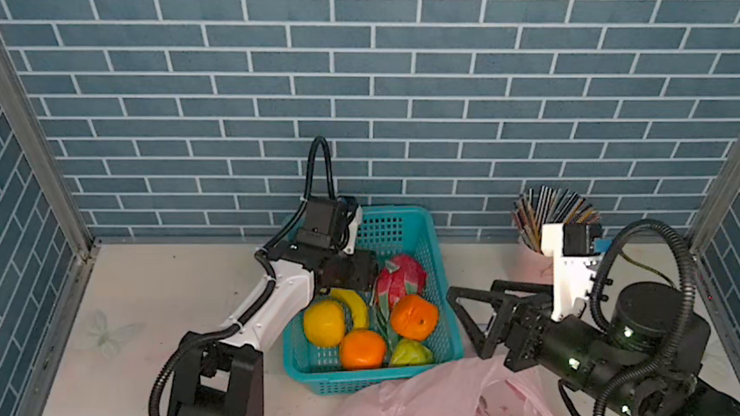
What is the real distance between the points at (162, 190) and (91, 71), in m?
0.245
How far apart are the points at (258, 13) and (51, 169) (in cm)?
46.2
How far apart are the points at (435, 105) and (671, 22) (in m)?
0.359
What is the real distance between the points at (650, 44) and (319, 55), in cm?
49.6
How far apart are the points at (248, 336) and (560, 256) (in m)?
0.345
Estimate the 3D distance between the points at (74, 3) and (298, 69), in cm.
32.5
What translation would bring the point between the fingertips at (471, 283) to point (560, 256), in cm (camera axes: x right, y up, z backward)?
6.8, 2.3, 8.1
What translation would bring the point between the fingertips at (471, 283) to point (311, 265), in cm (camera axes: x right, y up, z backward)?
-18.2, 2.8, -17.1
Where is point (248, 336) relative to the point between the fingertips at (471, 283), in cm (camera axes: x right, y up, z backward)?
-24.2, -5.8, -4.7
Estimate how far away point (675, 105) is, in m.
1.049
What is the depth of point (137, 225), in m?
1.251
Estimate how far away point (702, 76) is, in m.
1.010
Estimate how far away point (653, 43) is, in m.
0.966
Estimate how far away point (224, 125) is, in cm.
107.7
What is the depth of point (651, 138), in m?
1.100
